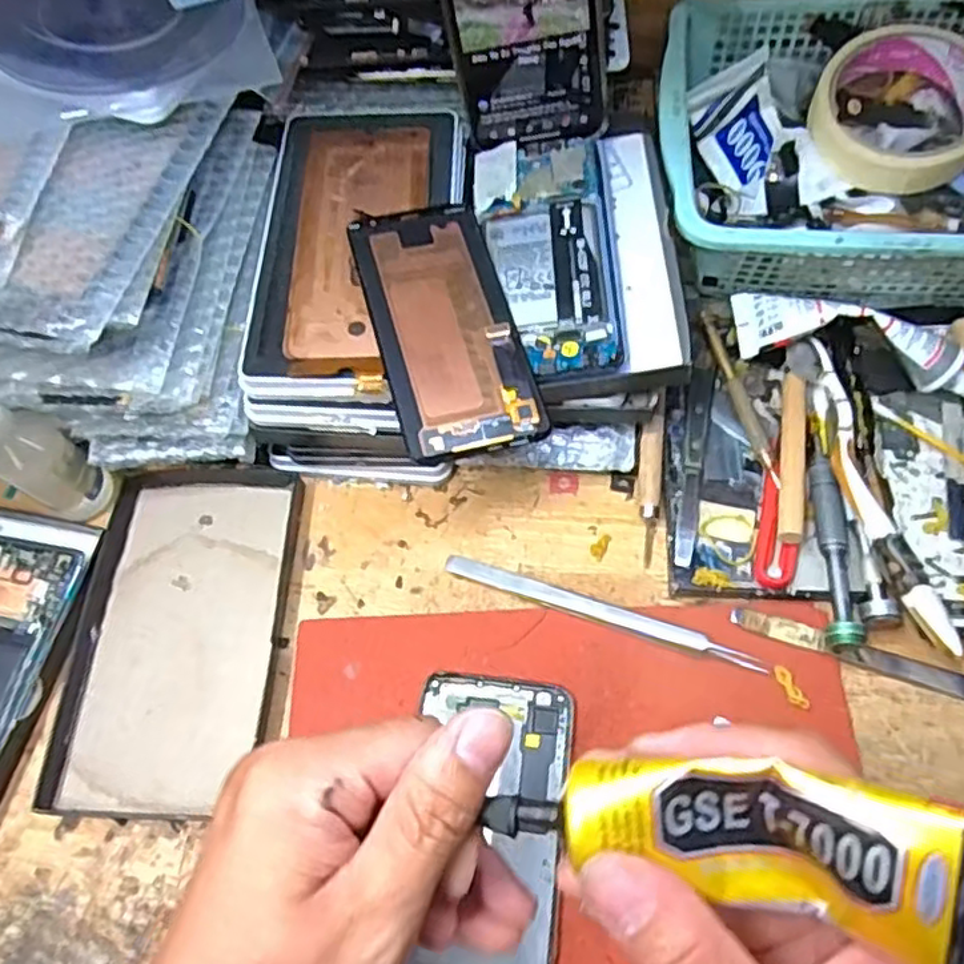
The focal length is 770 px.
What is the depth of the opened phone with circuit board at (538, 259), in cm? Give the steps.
Opposite edges: (533, 146), (562, 376)
True size across the view ≈ 12.0 cm
Size in pixels = sqrt((562 - 533)^2 + (376 - 146)^2) = 232 px
Distance from the camera = focal length * true size / size in pixels = 770 * 12.0 / 232 = 39.8 cm
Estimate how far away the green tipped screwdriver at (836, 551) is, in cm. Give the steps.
Opposite edges: (825, 456), (847, 649)
True size across the view ≈ 9.3 cm
Size in pixels = sqrt((847 - 825)^2 + (649 - 456)^2) = 194 px
Distance from the camera = focal length * true size / size in pixels = 770 * 9.3 / 194 = 36.9 cm
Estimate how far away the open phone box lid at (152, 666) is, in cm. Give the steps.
Opposite edges: (223, 467), (136, 818)
True size across the view ≈ 18.5 cm
Size in pixels = sqrt((223 - 136)^2 + (818 - 467)^2) = 362 px
Distance from the camera = focal length * true size / size in pixels = 770 * 18.5 / 362 = 39.4 cm
